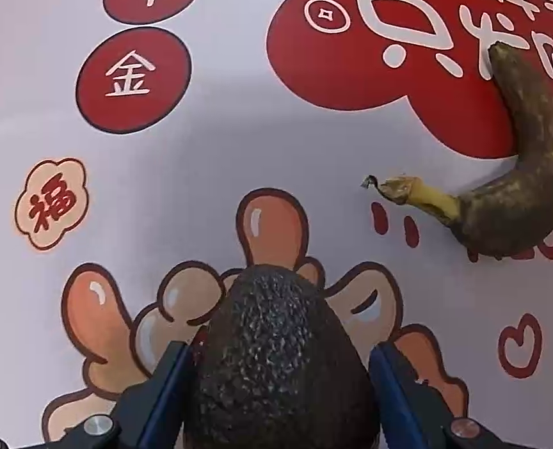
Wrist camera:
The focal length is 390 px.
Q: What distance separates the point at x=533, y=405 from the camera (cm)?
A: Maybe 14.1 cm.
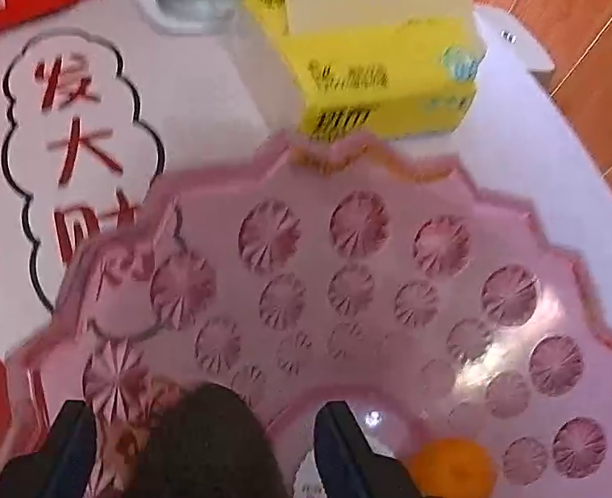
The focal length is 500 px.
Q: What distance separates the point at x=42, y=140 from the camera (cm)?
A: Maybe 24.3 cm.
